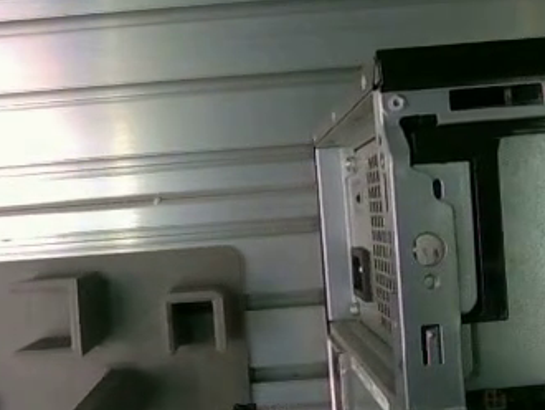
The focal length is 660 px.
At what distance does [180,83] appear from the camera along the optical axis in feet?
1.17

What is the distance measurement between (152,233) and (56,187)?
58 mm

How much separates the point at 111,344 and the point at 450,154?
22.7 centimetres

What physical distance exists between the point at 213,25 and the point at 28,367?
210 mm

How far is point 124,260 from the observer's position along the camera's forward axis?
34.9cm

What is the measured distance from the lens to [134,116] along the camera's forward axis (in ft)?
1.16

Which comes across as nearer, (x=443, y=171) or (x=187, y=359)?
(x=443, y=171)

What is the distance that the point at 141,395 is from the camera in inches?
13.64

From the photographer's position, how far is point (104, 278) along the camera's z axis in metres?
0.35

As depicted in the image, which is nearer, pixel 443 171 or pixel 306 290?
pixel 443 171

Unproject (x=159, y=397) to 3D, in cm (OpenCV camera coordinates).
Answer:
(-6.1, 10.4, 34.7)

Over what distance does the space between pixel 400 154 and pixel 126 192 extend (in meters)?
0.20

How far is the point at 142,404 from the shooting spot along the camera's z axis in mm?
346

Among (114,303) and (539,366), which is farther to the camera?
(114,303)

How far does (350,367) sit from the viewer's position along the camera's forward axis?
0.29m

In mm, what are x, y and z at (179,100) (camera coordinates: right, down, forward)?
(-51, -57, 356)

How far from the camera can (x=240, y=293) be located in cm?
35.1

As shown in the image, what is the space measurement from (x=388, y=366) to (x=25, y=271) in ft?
0.68

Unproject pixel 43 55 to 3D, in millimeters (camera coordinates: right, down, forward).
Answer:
(-125, -82, 354)

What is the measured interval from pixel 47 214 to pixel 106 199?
34mm

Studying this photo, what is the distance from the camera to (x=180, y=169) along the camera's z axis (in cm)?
35.5
